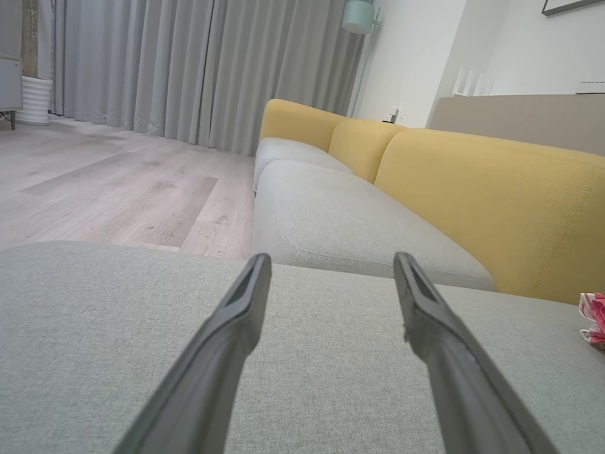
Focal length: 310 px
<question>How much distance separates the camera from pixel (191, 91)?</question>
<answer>about 331.4 cm</answer>
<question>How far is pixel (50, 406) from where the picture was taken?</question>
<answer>about 19.0 cm</answer>
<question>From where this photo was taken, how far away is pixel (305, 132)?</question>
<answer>about 276.0 cm</answer>
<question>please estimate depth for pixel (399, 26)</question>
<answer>about 249.2 cm</answer>
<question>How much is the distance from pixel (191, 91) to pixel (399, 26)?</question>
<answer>about 210.7 cm</answer>
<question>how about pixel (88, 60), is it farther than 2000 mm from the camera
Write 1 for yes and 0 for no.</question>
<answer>1</answer>
